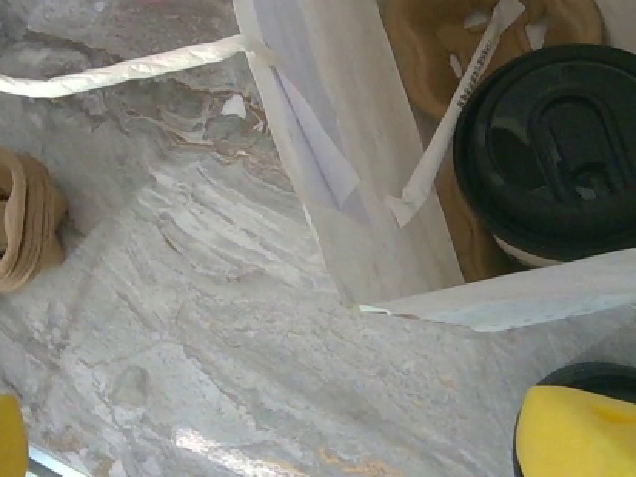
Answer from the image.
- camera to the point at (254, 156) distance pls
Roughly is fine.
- About 0.43 m
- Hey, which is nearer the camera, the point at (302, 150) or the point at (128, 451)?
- The point at (302, 150)
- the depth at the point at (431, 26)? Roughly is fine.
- About 0.37 m
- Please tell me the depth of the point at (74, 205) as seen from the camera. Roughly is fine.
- About 0.48 m
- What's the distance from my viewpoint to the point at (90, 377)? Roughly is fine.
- About 0.45 m
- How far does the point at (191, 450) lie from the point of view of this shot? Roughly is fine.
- About 0.42 m
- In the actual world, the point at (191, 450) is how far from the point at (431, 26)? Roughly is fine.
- About 0.32 m
